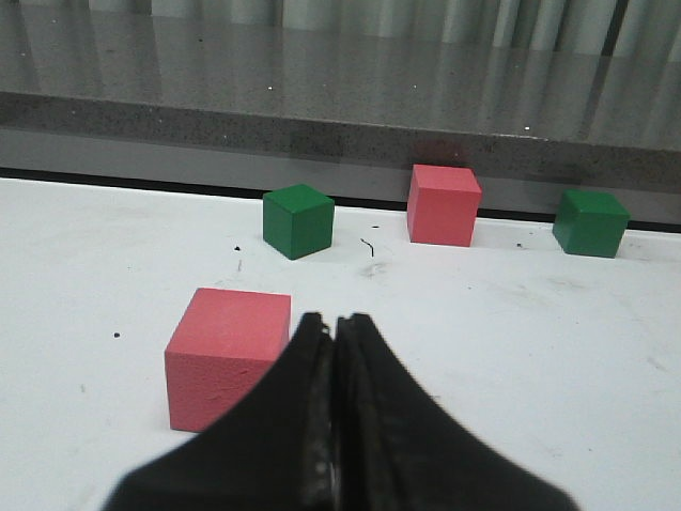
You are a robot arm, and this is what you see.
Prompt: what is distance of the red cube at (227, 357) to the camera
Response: 10.9 inches

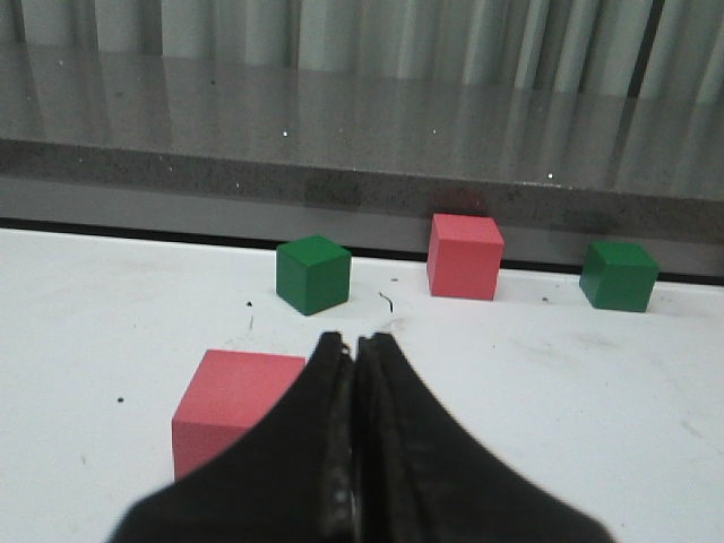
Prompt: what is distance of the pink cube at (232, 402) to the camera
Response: 11.4 inches

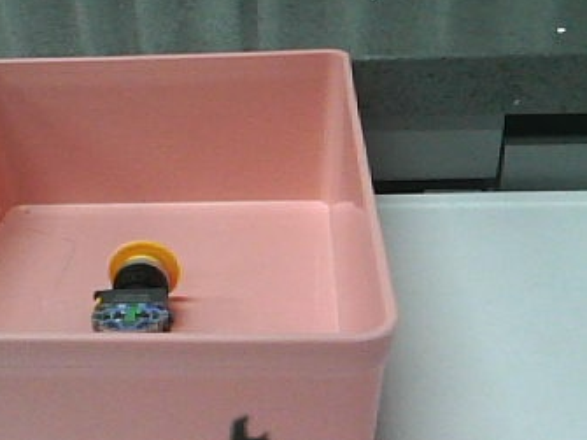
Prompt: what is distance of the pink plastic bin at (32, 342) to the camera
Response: 10.6 inches

